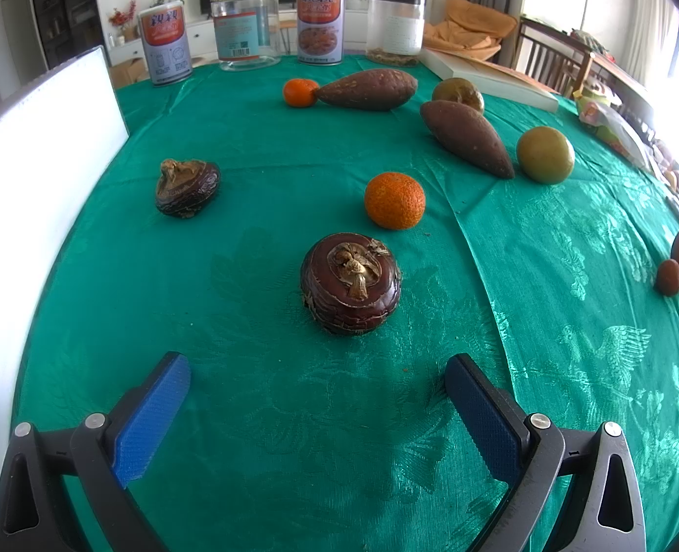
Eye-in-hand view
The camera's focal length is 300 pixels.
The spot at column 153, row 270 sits 13.5 centimeters from the camera.
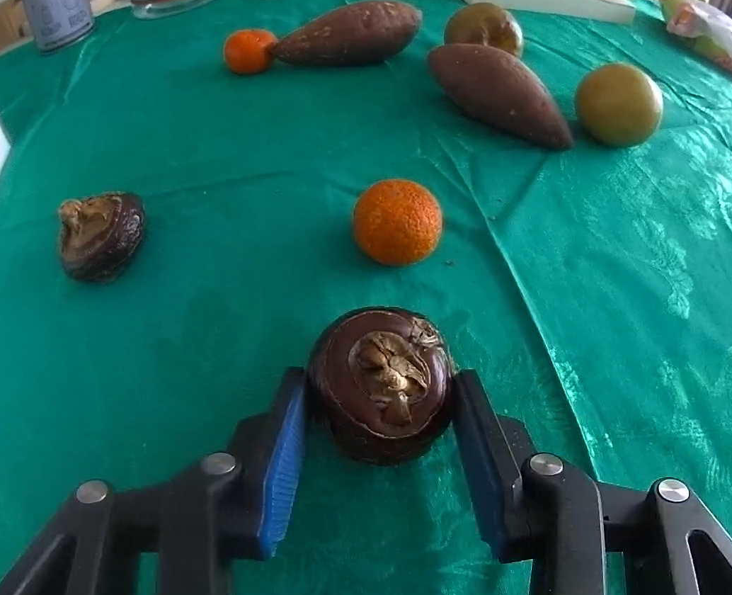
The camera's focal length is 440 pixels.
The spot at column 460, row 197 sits 18.4 centimeters from the camera.
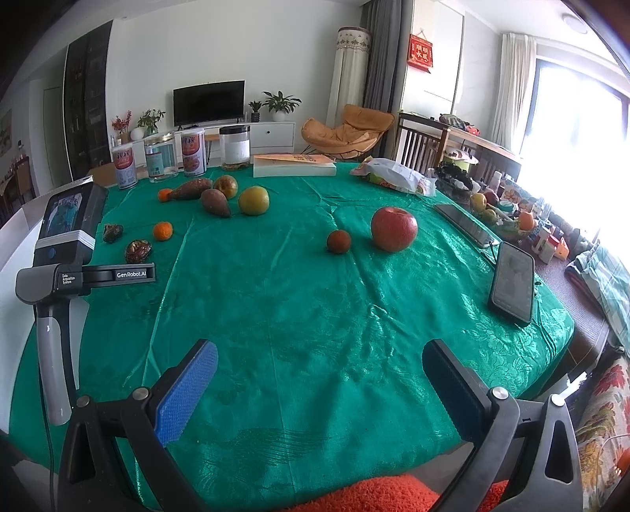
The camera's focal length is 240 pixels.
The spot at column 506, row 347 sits 22.0 centimeters from the camera.
